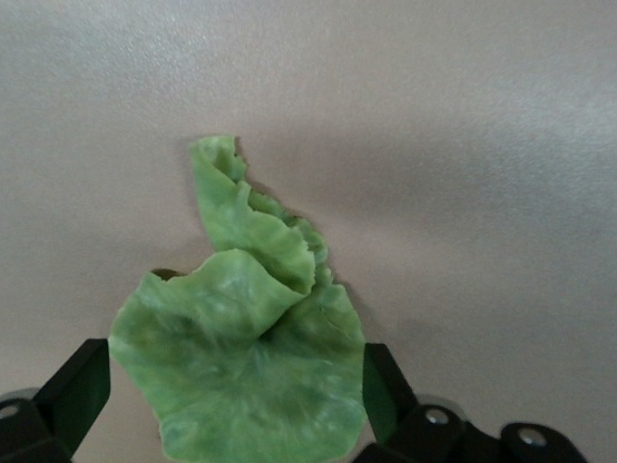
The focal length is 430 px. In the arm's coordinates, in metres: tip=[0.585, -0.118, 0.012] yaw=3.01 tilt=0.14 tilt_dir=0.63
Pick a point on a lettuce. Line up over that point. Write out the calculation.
Lettuce: pixel (237, 353)
Spot straight below the gripper: (240, 351)
Offset right in the image ≈ -0.002 m
Offset up in the image ≈ -0.001 m
Image right, in the arm's axes = (cos(yaw), sin(yaw)) = (cos(3.01), sin(3.01)) = (-0.991, 0.131)
Image up, in the arm's axes = (-sin(yaw), cos(yaw)) = (-0.131, -0.991)
Move = offset right × image right + offset up × image up = -0.002 × (-0.991, 0.131) + (-0.001) × (-0.131, -0.991) = (0.002, 0.001) m
Target = tip + move = (0.585, -0.118) + (0.002, 0.001) = (0.587, -0.117) m
Length of the move = √(0.002² + 0.001²) = 0.002 m
Lined up before moving (within 0.02 m)? 0.002 < 0.02, so yes
